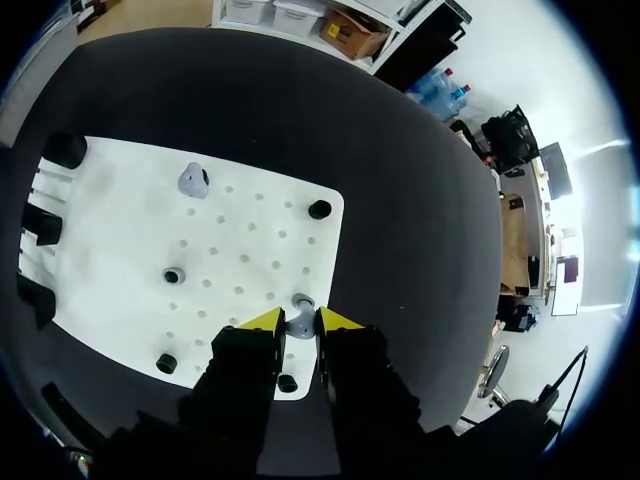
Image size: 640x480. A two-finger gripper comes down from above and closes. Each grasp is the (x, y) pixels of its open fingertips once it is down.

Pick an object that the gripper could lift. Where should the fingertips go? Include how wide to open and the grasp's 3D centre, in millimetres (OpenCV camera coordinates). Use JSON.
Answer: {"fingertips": [[171, 208], [224, 178]], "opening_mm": 37, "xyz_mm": [-64, -23, 110]}

